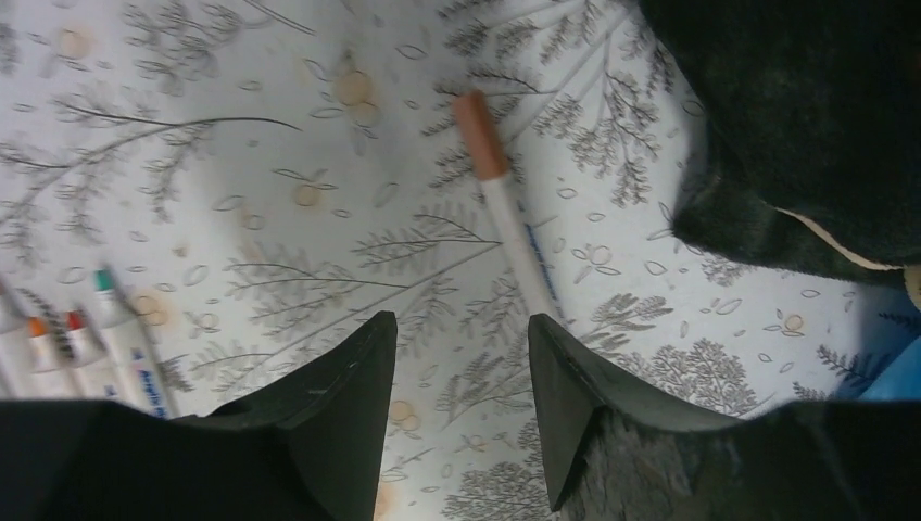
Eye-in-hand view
Q1. Give me a length estimate for the reddish-brown pen cap near (x=471, y=111). Roughly is fine.
A1. 3 cm

